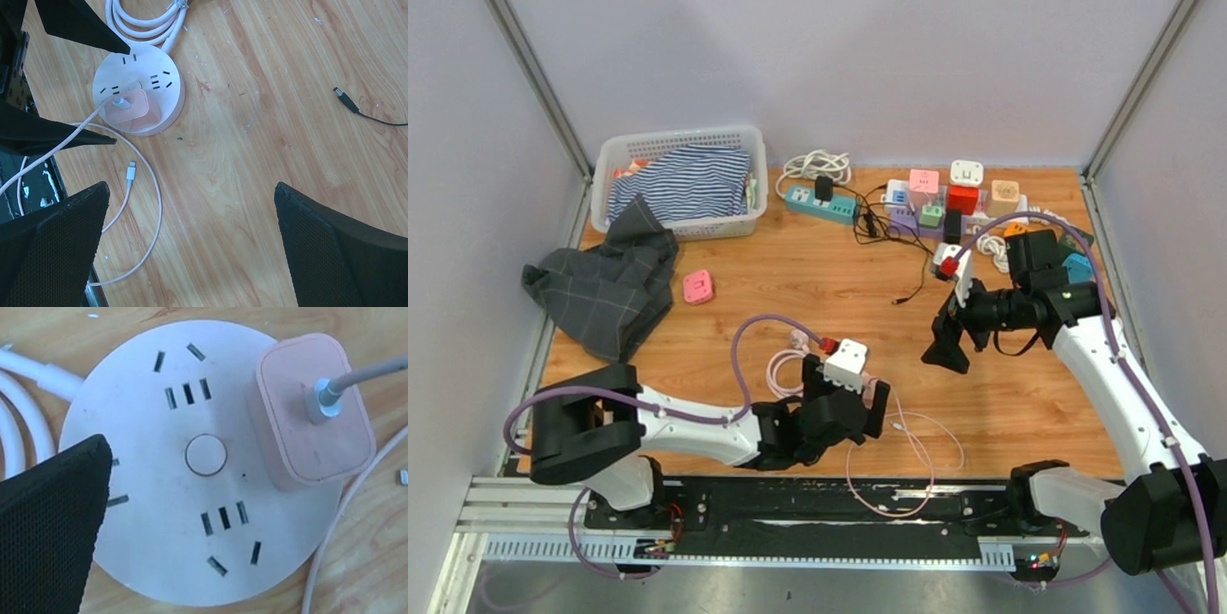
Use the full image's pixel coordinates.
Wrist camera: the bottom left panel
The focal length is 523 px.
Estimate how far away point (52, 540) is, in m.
0.112
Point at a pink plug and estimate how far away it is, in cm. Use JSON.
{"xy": [312, 410], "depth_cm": 13.9}
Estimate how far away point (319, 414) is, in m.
0.134
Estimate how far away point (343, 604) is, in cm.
20.5
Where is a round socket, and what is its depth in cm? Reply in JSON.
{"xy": [197, 455], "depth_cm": 18.1}
